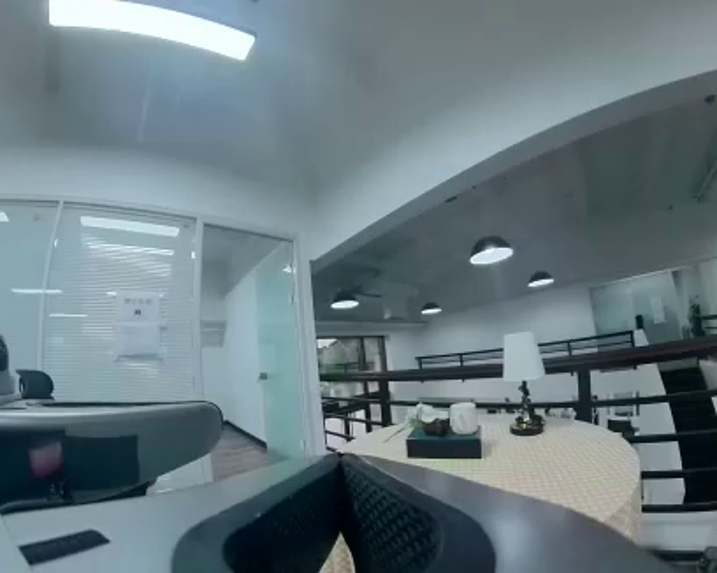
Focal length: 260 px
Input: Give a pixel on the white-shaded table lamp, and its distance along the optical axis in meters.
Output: column 522, row 357, 0.84 m
